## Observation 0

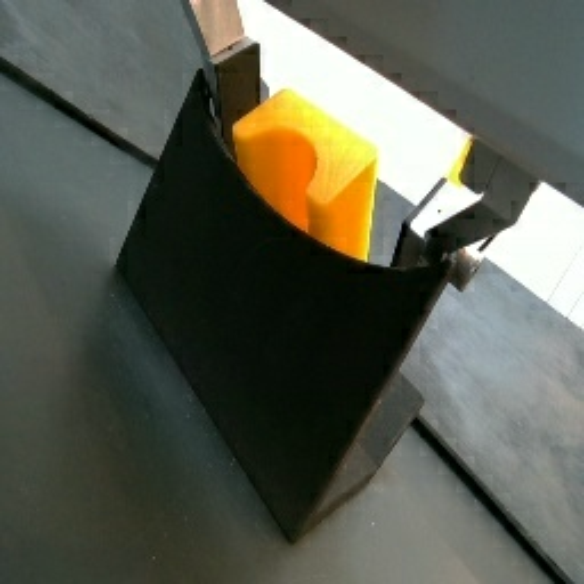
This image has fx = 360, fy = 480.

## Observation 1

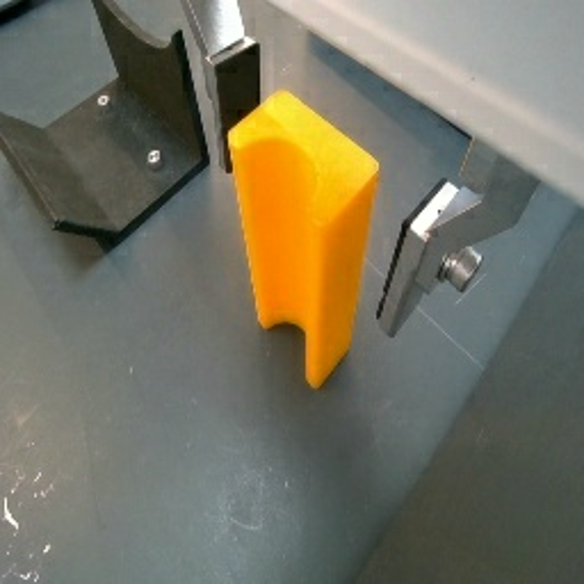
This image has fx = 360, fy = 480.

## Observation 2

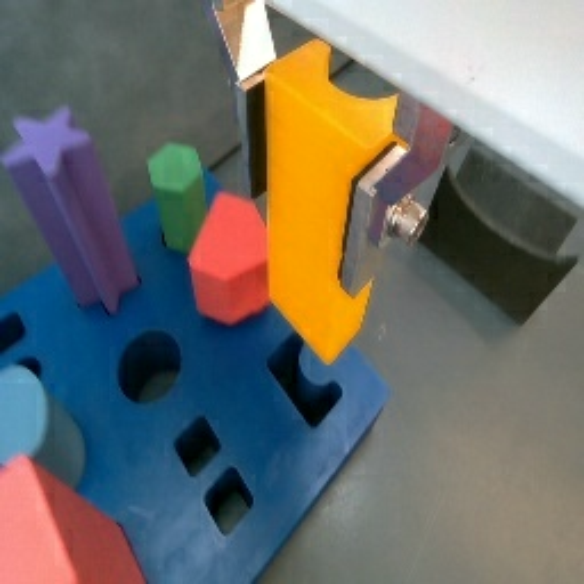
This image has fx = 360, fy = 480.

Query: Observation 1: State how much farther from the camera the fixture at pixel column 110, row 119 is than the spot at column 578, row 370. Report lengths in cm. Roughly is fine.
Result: Just about 13 cm.
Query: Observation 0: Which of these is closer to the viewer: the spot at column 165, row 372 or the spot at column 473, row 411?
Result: Going with the spot at column 165, row 372.
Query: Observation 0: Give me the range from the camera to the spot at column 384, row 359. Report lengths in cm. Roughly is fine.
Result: About 10 cm from the camera.
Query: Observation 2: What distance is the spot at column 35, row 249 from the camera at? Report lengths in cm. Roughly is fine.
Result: 31 cm.
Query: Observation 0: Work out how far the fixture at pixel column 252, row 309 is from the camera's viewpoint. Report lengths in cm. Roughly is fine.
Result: The camera is 12 cm from the fixture at pixel column 252, row 309.
